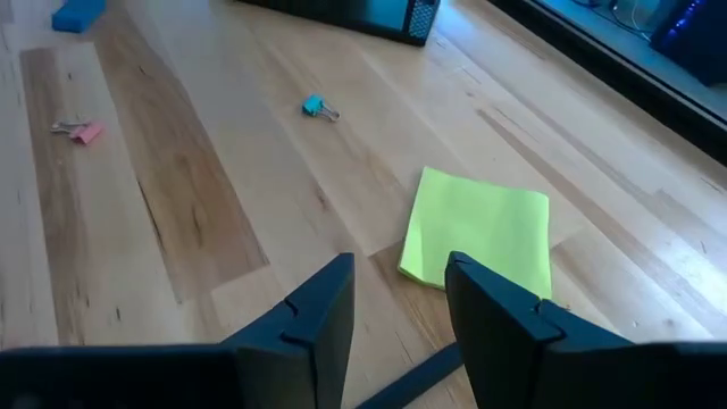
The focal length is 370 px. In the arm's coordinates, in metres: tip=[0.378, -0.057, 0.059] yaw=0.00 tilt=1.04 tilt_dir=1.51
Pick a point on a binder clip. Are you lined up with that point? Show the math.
Binder clip: pixel (316, 108)
Spot straight below the gripper: (379, 347)
Gap right in the image ≈ -0.042 m
Gap up in the image ≈ 0.152 m
Image right, in the arm's axes = (cos(yaw), sin(yaw)) = (cos(0.00), sin(0.00)) = (1.000, 0.000)
Image up, in the arm's axes = (-sin(yaw), cos(yaw)) = (0.000, 1.000)
Move = gap right × image right + gap up × image up = -0.042 × (1.000, 0.000) + 0.152 × (0.000, 1.000) = (-0.042, 0.152) m
Goal = tip + move = (0.378, -0.057) + (-0.042, 0.152) = (0.336, 0.095) m
Distance to move = √((-0.042)² + 0.152²) = 0.158 m
Lined up (within 0.02 m)? 0.158 ≥ 0.02, so no
